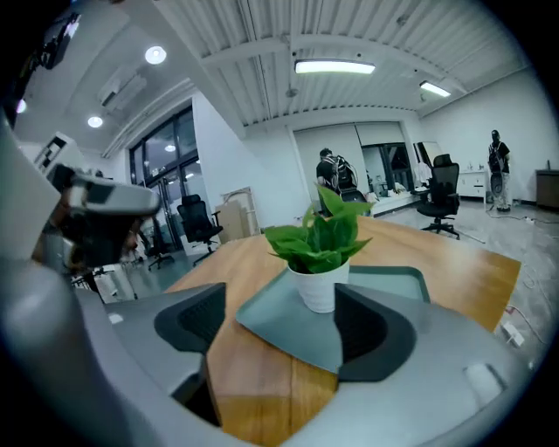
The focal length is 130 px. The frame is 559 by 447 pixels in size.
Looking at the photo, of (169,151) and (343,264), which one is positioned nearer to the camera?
(343,264)

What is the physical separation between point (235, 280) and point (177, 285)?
0.283 m

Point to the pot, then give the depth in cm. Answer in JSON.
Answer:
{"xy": [319, 287], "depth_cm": 18.8}

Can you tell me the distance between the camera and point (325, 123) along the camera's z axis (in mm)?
2717

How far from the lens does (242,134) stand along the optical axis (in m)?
2.653

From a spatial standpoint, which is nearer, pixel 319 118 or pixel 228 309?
pixel 228 309

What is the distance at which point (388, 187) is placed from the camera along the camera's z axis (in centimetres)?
325.2

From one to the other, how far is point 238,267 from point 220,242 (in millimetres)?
2713

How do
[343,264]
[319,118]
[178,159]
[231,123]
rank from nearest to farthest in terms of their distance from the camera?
1. [343,264]
2. [231,123]
3. [319,118]
4. [178,159]

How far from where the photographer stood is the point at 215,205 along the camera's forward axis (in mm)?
3079

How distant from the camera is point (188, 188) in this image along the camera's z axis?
11.120 feet

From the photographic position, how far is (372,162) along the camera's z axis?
3121 mm

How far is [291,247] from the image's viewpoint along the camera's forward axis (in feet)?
0.669

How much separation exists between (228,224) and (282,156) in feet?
6.592

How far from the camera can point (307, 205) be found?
301.4cm

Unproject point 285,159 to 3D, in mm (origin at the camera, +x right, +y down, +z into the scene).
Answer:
(141, -1422, 2876)

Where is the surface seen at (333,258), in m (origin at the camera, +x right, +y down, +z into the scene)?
(0.080, 0.056, 0.182)

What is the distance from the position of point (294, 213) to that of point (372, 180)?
8.214 ft
